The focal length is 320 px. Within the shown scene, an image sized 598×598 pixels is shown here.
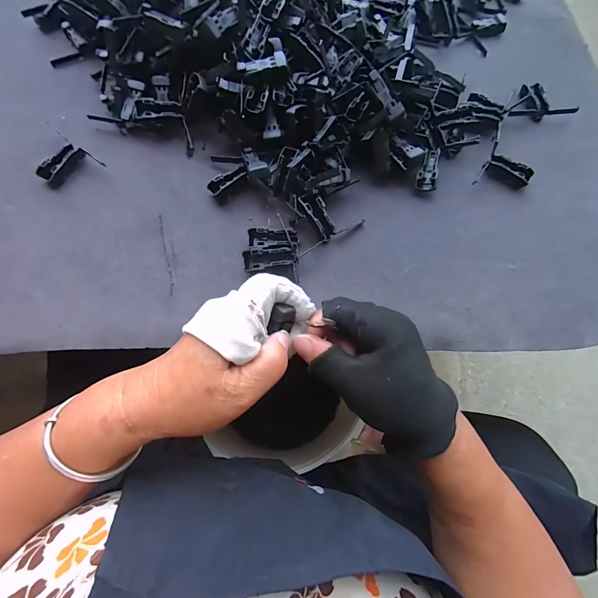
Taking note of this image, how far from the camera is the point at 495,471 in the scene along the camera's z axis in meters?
0.232

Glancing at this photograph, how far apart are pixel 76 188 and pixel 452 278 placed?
39.0cm

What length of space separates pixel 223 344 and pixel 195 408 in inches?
1.53

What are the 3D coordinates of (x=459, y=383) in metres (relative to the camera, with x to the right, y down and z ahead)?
(0.394, 0.206, 0.797)

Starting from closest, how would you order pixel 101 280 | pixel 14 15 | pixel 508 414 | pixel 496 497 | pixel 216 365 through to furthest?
pixel 216 365 < pixel 496 497 < pixel 101 280 < pixel 14 15 < pixel 508 414

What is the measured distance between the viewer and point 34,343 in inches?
11.04

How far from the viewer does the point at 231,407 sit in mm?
189

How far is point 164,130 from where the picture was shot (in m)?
0.360

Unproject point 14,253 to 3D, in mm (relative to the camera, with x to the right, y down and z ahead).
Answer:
(-269, -43, 307)

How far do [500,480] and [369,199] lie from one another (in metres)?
0.269

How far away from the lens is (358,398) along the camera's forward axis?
0.210 metres

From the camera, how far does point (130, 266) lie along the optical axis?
1.014 ft

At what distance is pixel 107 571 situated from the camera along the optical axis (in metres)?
0.157

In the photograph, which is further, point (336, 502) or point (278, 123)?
point (278, 123)

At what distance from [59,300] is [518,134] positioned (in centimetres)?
52.8

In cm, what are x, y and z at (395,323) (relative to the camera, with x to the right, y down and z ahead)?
(6.5, 1.6, 21.8)

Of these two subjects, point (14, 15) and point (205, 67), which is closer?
point (205, 67)

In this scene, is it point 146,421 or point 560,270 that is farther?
point 560,270

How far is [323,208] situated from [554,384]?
849 millimetres

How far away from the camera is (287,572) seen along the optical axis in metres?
0.173

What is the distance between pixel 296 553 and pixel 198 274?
232mm

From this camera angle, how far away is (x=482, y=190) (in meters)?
0.356

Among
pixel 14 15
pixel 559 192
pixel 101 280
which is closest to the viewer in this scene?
pixel 101 280
